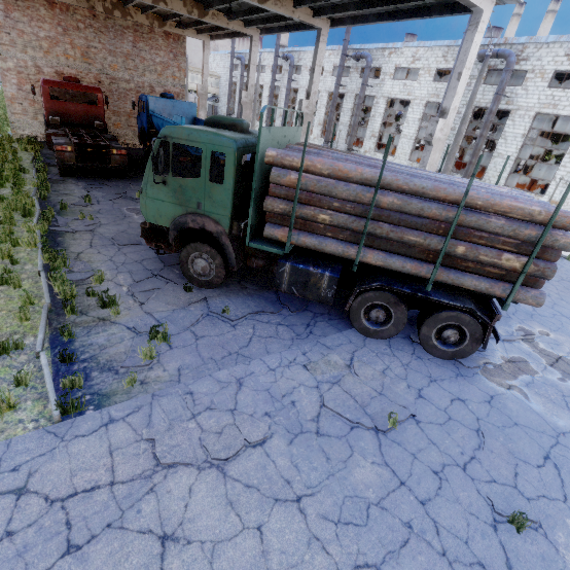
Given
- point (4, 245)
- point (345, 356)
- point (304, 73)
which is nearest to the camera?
point (345, 356)

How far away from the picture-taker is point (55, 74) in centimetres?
1965

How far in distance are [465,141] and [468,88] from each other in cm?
2048

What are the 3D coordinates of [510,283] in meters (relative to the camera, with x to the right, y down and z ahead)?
(4.29, -0.04, 6.21)

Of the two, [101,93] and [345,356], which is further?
[101,93]

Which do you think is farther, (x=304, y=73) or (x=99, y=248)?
(x=304, y=73)

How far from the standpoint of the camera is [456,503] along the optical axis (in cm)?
461

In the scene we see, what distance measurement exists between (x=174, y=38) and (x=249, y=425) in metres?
26.3

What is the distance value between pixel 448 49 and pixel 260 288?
97.5 feet

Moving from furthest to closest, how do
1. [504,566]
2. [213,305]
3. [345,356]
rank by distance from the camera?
1. [213,305]
2. [345,356]
3. [504,566]

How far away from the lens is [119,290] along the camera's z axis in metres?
7.76

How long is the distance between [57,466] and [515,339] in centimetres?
991

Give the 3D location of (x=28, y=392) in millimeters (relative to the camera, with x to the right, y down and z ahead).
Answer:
(-3864, 1608, 5061)

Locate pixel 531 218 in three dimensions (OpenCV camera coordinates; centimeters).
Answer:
(420, -114, 553)

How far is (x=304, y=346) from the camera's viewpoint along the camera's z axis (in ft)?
23.1

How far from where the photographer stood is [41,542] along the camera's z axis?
3562 millimetres

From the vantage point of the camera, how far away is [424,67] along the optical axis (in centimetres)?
2814

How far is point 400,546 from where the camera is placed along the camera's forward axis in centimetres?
405

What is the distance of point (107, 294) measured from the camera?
7124 millimetres

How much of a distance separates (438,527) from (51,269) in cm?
869

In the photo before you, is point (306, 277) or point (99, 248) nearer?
point (306, 277)

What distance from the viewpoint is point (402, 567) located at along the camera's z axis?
3868 mm

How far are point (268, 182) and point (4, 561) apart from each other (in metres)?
6.82
